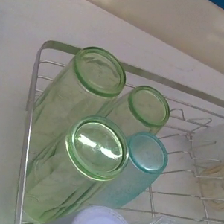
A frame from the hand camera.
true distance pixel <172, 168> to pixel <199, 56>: 37.0 centimetres
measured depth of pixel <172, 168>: 51.1 centimetres
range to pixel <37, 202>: 29.4 centimetres
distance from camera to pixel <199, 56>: 76.8 centimetres
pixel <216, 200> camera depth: 50.1 centimetres
